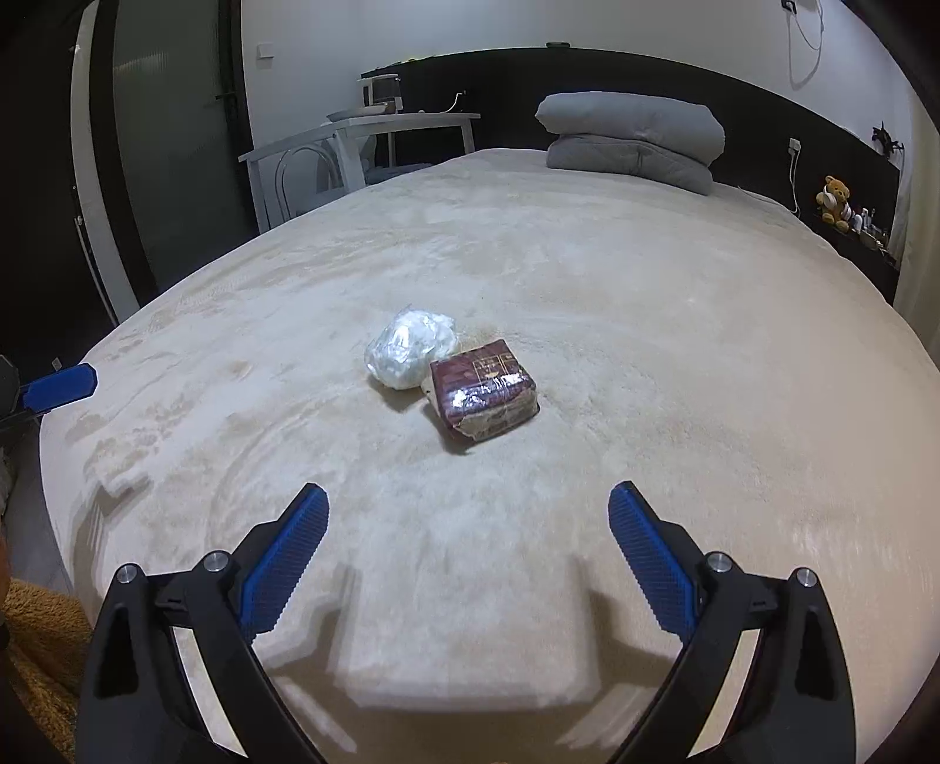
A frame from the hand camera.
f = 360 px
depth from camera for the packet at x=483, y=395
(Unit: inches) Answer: About 8.0 in
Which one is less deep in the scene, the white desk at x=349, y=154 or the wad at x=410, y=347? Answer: The wad
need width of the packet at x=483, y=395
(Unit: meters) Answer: About 0.056 m
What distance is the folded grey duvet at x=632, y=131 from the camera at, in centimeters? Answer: About 89.6 cm
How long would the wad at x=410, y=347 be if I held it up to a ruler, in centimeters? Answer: About 6.2 cm
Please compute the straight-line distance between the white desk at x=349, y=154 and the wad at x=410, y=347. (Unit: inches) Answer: About 39.2 in
